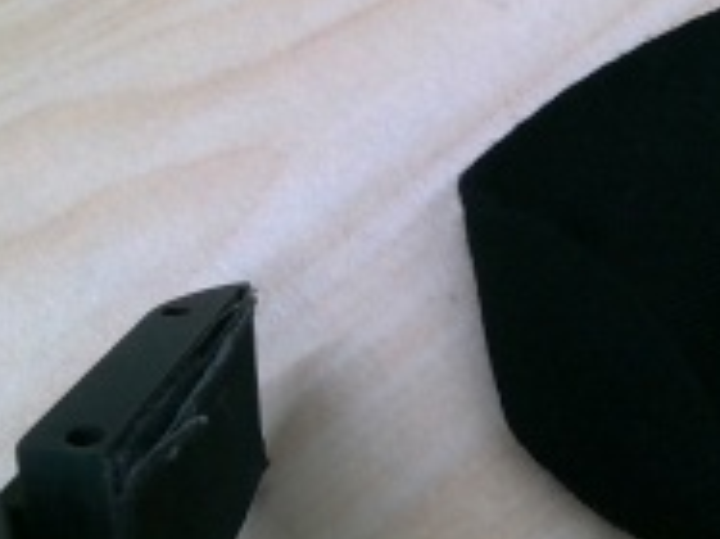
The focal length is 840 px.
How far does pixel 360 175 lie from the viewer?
0.120 m

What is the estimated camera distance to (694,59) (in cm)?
10.3

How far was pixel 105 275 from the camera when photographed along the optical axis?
122 millimetres

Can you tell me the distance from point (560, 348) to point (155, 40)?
0.262 feet

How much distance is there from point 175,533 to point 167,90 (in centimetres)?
7.5

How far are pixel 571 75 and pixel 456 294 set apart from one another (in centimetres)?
3.7

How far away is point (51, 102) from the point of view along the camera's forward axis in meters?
0.132

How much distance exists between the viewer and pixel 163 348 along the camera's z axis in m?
0.081

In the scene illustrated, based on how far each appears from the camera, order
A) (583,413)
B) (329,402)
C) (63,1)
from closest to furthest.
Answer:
1. (583,413)
2. (329,402)
3. (63,1)

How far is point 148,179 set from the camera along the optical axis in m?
0.125

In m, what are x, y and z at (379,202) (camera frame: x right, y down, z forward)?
(0.003, -0.009, 0.118)

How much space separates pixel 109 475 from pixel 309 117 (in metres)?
0.071

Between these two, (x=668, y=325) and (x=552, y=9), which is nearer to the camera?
(x=668, y=325)

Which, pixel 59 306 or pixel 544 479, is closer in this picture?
pixel 544 479

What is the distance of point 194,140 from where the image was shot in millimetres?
126

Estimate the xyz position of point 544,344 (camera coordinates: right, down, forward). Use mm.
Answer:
(21, 9, 93)

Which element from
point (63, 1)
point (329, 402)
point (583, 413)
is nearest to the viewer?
point (583, 413)

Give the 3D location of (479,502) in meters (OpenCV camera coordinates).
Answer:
(0.015, 0.029, 0.103)

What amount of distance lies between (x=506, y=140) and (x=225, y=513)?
0.062 metres

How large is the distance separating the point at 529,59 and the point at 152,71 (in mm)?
56

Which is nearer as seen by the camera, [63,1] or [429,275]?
[429,275]

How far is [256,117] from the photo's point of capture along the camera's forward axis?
0.413 feet

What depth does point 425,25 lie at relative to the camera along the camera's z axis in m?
0.126
